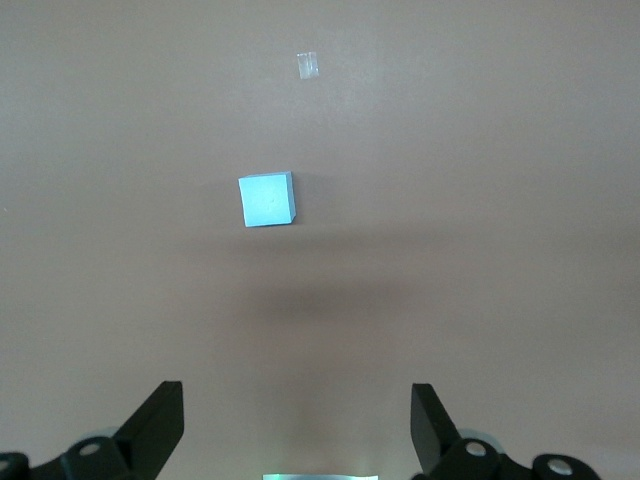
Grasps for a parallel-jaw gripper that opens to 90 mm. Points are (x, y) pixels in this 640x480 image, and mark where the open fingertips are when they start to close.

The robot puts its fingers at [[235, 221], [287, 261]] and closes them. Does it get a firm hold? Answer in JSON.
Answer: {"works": false, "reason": "slips"}

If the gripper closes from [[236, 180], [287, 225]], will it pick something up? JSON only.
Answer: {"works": true}

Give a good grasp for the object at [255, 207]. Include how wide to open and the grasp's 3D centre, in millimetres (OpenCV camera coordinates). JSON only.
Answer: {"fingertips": [[240, 200], [299, 194]], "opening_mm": 80, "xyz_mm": [-70, -61, 510]}

